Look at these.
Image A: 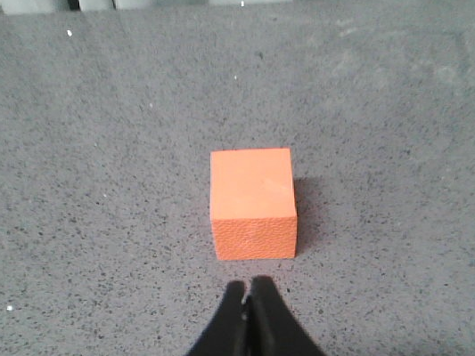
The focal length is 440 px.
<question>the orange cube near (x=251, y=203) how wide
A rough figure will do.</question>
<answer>2 inches</answer>
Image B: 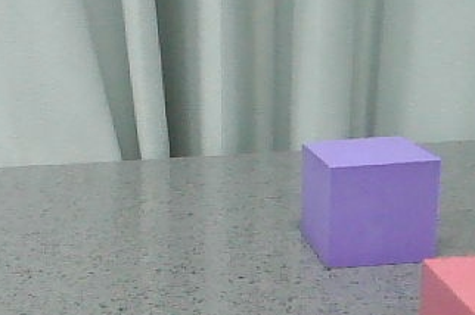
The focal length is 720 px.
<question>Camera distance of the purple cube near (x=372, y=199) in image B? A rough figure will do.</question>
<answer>16 inches</answer>
